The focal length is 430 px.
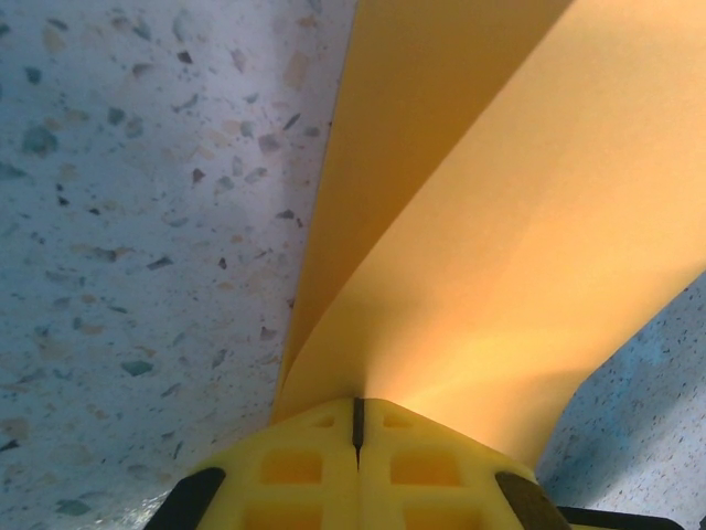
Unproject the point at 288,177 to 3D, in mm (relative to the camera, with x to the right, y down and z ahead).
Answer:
(-10, -14, 69)

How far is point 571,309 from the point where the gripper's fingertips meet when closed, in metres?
0.063

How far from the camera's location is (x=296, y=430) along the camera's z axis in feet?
0.244

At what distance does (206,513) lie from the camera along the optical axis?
53mm

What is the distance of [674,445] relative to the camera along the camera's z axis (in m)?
0.210

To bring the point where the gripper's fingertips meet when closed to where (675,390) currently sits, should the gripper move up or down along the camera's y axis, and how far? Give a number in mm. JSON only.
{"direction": "down", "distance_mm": 21}

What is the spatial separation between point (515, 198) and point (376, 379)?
46 millimetres

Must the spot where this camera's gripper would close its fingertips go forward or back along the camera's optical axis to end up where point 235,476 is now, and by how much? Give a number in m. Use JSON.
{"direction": "back", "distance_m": 0.032}

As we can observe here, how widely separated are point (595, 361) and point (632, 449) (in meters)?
0.084

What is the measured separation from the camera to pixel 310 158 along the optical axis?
0.070m

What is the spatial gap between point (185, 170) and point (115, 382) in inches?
1.37

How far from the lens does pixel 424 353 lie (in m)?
0.092

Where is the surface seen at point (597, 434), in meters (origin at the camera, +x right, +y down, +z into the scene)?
(0.093, 0.064, 0.161)

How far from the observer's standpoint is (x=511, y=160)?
0.258 feet

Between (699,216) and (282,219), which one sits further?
(699,216)

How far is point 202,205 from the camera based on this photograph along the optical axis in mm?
64

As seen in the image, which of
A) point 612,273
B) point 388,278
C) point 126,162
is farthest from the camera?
point 612,273

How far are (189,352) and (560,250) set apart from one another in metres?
0.082

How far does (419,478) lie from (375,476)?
14 mm

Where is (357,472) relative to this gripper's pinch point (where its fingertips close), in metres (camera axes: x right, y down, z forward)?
(-0.001, -0.004, -0.030)

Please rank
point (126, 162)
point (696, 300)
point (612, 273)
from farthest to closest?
point (696, 300) > point (612, 273) > point (126, 162)

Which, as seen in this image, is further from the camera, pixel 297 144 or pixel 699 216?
pixel 699 216

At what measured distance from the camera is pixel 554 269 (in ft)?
0.329

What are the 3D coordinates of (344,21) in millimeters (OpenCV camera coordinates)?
(-1, -37, 65)

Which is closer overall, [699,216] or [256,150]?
[256,150]

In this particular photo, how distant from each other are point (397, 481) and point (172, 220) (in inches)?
2.12

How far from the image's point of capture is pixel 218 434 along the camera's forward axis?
7.9 centimetres
